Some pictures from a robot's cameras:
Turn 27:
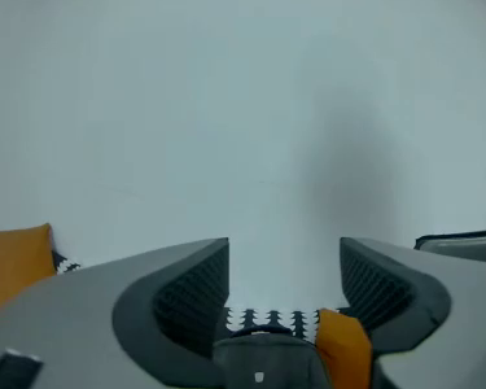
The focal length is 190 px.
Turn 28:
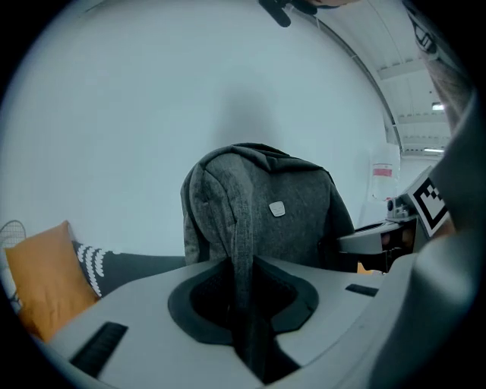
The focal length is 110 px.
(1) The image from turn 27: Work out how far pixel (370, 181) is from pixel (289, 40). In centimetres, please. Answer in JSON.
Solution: {"value_cm": 49.6}
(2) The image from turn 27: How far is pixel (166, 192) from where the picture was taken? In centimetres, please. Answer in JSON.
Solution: {"value_cm": 55.6}
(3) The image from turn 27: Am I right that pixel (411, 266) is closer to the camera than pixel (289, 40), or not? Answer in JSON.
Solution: {"value": true}
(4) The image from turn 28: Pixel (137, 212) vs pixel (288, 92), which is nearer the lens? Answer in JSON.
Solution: {"value": "pixel (137, 212)"}
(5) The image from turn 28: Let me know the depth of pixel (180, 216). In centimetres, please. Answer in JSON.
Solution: {"value_cm": 35.8}
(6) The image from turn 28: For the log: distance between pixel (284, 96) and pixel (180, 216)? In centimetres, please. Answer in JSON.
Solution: {"value_cm": 65.1}
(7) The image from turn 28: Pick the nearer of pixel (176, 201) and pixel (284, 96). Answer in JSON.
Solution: {"value": "pixel (176, 201)"}
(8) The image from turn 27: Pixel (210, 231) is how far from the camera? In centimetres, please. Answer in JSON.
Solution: {"value_cm": 55.7}
